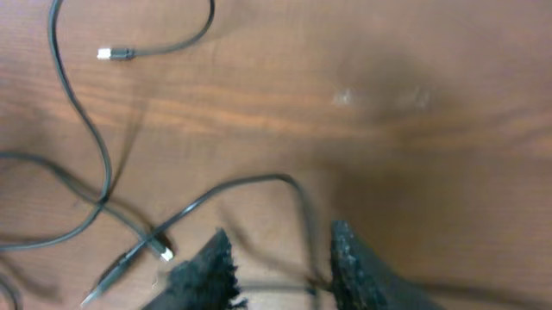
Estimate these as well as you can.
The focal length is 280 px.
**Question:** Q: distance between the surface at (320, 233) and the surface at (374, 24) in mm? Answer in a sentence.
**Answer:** Measured point to point, the surface at (320, 233) and the surface at (374, 24) are 222 mm apart.

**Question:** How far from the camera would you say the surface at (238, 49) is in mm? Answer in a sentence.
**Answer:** From the viewpoint of this photo, the surface at (238, 49) is 295 mm away.

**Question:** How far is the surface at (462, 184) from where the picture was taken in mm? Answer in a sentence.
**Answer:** The surface at (462, 184) lies at roughly 220 mm from the camera.

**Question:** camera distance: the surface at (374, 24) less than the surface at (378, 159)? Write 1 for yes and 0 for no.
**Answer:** 0

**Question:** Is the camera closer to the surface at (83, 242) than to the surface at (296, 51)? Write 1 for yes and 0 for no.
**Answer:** 1

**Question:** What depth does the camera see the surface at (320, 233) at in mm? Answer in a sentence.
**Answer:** The range from the camera to the surface at (320, 233) is 216 mm.

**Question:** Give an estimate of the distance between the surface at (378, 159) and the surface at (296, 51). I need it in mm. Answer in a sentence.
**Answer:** A straight line from the surface at (378, 159) to the surface at (296, 51) would be 138 mm long.

